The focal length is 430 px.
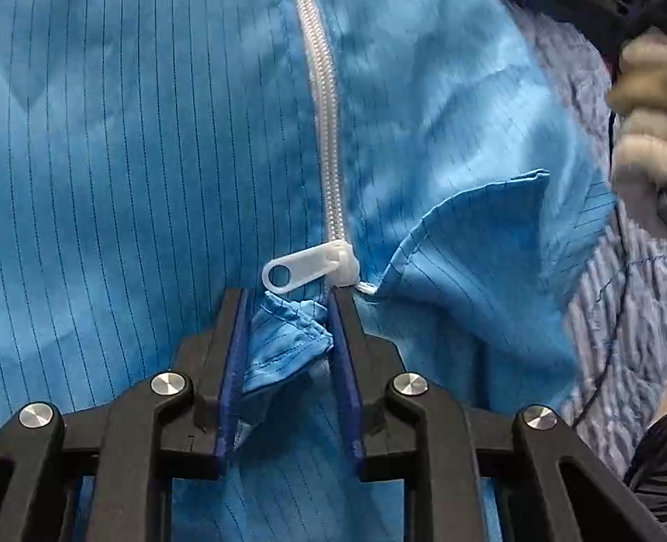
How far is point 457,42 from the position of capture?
5.59 inches

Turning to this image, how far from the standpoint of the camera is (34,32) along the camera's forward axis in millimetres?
78

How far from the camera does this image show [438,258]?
134 mm

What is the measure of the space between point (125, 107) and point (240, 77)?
0.113ft

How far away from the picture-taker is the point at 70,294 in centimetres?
9.1

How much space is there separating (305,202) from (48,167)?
2.91 inches

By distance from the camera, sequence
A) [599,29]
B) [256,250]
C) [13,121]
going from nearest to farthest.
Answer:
1. [13,121]
2. [256,250]
3. [599,29]

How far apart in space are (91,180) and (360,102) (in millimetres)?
87

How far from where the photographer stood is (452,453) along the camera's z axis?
0.064m

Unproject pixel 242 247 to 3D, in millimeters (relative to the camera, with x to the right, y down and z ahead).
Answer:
(-25, -6, 118)

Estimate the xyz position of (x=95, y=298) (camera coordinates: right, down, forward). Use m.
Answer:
(-0.058, 0.009, 0.094)

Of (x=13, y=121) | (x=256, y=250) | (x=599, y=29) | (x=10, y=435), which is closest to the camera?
(x=10, y=435)

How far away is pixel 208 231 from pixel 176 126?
0.030m

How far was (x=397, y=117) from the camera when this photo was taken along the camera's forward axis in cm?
13.9

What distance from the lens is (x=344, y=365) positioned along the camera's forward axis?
0.091 m

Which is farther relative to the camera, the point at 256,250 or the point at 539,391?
the point at 539,391

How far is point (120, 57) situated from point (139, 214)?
0.140 ft

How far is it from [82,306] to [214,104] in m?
0.065

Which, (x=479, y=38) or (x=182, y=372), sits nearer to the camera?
(x=182, y=372)

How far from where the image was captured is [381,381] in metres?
0.084

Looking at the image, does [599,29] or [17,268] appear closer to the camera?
[17,268]

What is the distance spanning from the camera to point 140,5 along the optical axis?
9.1cm

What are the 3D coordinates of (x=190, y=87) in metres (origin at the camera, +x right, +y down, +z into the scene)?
(-0.038, -0.049, 0.103)
